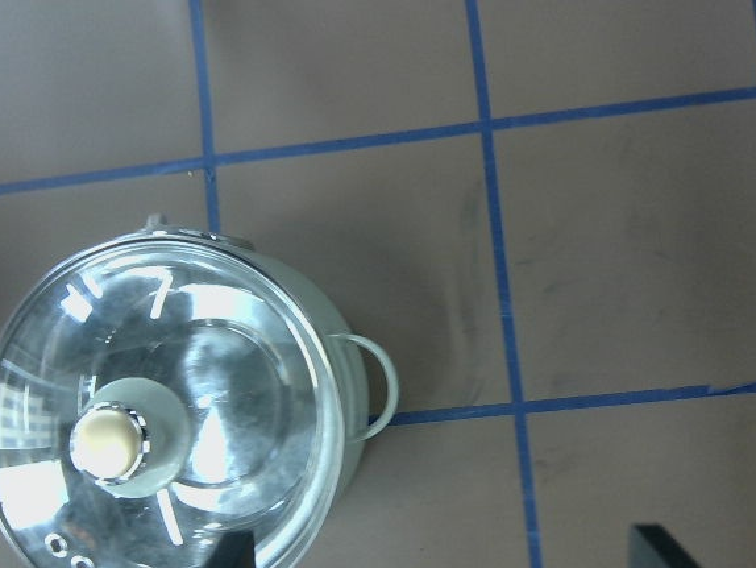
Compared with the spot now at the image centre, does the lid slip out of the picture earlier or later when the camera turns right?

Earlier.

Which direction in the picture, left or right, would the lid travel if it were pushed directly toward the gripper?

Right.

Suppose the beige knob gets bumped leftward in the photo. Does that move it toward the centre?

No.

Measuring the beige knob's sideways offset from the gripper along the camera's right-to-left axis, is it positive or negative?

Positive.

